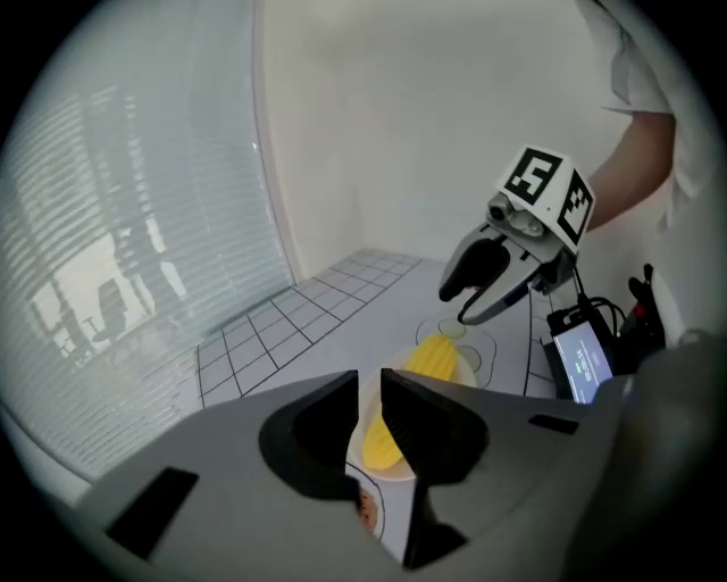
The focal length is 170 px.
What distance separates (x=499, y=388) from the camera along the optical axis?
162mm

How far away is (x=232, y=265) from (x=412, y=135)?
54.5 centimetres

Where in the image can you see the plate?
(394,471)

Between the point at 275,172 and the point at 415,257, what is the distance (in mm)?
446

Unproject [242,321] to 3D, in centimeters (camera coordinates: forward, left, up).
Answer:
(33.8, 27.9, -7.3)

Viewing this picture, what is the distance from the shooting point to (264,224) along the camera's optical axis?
0.364 metres

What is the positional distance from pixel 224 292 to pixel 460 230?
23.33 inches

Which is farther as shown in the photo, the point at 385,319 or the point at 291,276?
the point at 291,276

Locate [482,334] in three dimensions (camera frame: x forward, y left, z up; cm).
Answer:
(23.7, -18.6, -7.3)

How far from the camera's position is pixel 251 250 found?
360 millimetres

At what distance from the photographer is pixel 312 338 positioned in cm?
27.9

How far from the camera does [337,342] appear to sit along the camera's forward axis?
26.5cm

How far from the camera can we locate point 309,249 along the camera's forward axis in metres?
0.461

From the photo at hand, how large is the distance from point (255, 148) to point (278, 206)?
152 mm

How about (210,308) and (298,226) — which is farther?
(298,226)

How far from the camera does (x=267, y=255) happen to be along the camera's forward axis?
392 millimetres

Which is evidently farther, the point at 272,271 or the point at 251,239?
the point at 272,271

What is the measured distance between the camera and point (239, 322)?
0.336 meters
